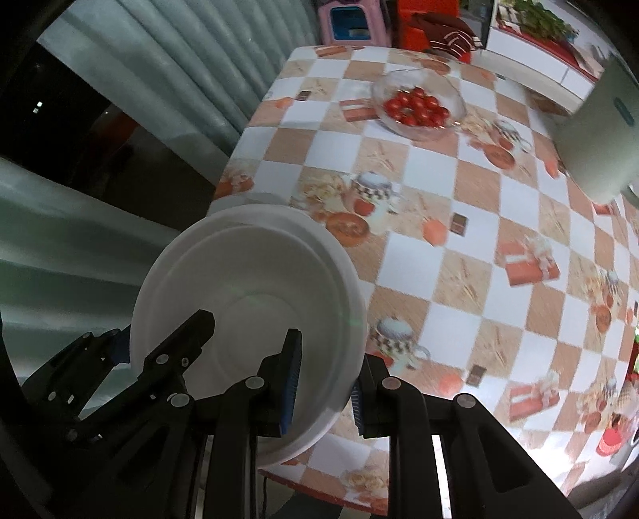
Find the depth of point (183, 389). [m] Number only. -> 0.087
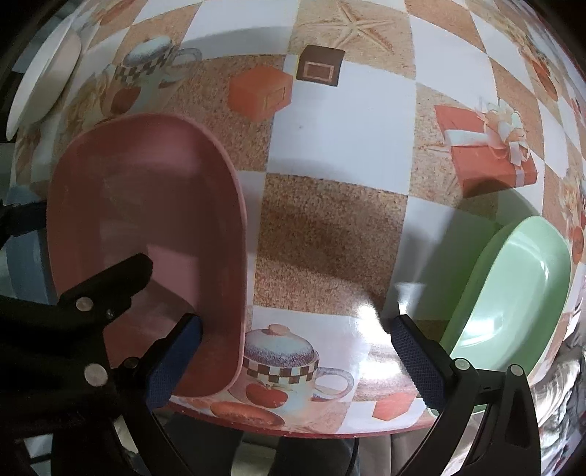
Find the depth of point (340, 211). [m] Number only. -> 0.099
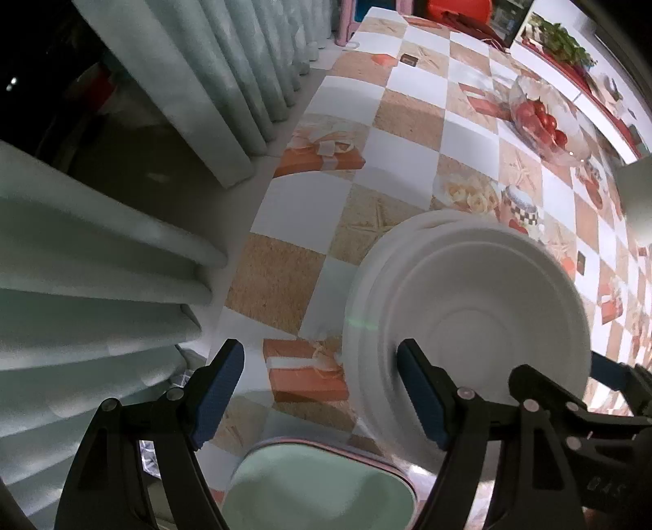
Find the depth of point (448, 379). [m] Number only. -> 0.079
